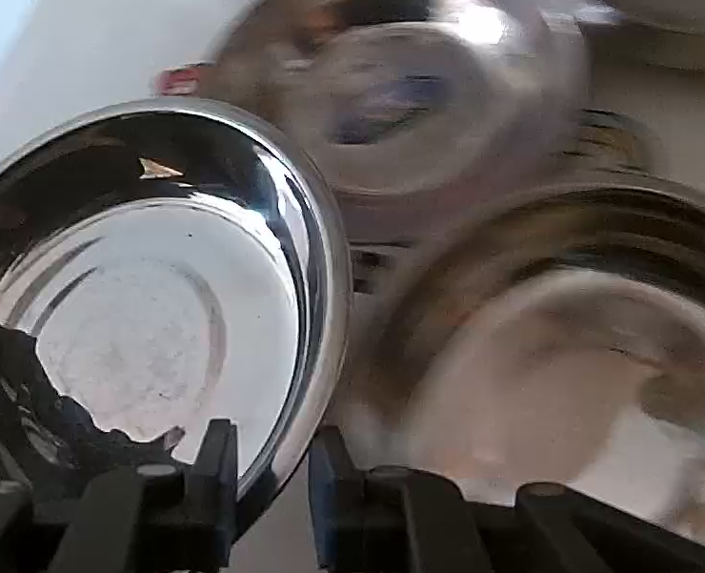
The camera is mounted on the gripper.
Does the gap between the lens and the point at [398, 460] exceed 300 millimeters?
No
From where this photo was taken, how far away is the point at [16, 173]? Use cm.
Approx. 19.3 centimeters
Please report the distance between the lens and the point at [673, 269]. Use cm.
Approx. 21.7 centimeters
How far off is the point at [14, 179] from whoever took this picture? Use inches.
Approx. 7.6 inches
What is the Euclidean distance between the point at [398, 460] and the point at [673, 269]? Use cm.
Approx. 11.0 centimeters
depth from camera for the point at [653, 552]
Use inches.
Approx. 2.9 inches
